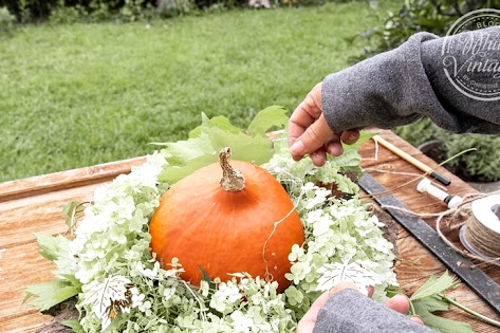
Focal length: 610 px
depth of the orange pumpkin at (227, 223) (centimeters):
61.4
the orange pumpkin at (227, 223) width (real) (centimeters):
15.4
